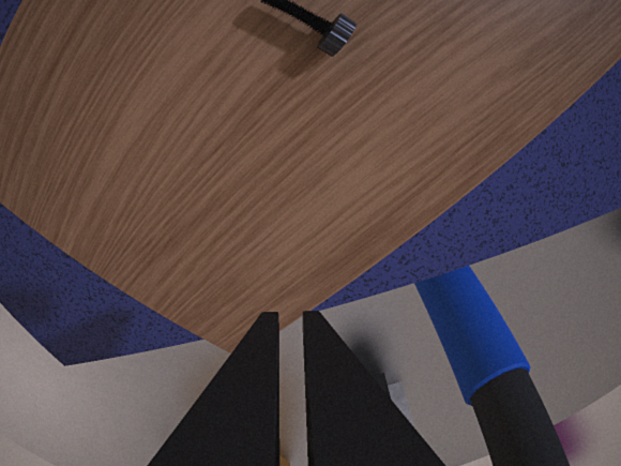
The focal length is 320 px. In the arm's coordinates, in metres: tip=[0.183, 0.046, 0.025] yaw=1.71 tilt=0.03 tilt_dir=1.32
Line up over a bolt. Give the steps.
Bolt: at (328, 30)
Spot straight below the gripper: (282, 174)
Error right in the picture ≈ 0.020 m
Error up in the picture ≈ 0.073 m
Picture right, in the arm's axes = (cos(yaw), sin(yaw)) = (cos(1.71), sin(1.71)) = (-0.139, 0.990)
Picture up, in the arm's axes = (-sin(yaw), cos(yaw)) = (-0.990, -0.139)
Move = error right × picture right + error up × picture up = 0.020 × (-0.139, 0.990) + 0.073 × (-0.990, -0.139) = (-0.075, 0.010) m
New position = tip + move = (0.183, 0.046) + (-0.075, 0.010) = (0.108, 0.056) m
Distance to move = √((-0.075)² + 0.010²) = 0.076 m
Lined up already (within 0.02 m)? 0.076 ≥ 0.02, so no
